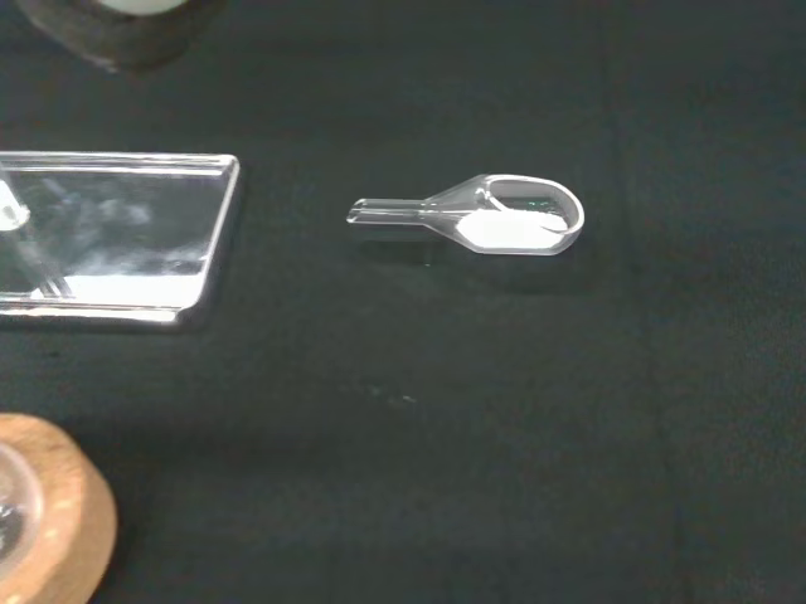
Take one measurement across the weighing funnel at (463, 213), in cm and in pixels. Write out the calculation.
Real size ≈ 10.7 cm
Endpoints: (351, 209), (583, 218)
Size in pixels = sqrt((583 - 351)^2 + (218 - 209)^2) = 232 px
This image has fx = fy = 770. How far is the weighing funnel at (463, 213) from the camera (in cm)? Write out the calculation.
Depth = focal length * real size / size in pixels = 770 * 10.7 / 232 = 35.5 cm
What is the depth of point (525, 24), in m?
0.459
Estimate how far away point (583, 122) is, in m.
0.403
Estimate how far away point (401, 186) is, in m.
0.382
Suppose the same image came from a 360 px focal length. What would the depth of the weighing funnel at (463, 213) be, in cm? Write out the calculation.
Depth = focal length * real size / size in pixels = 360 * 10.7 / 232 = 16.6 cm
